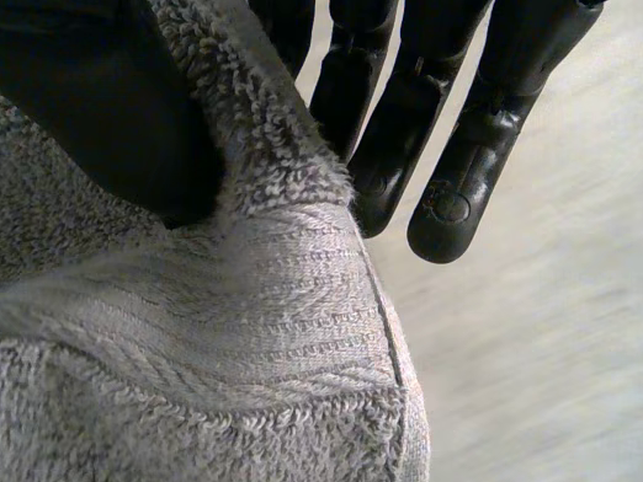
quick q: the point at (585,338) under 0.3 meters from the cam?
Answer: no
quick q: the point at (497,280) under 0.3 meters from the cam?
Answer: no
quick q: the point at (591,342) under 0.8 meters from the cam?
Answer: yes
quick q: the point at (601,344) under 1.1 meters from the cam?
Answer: yes
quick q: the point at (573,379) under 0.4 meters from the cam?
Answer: no
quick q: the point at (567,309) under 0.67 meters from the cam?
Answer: yes
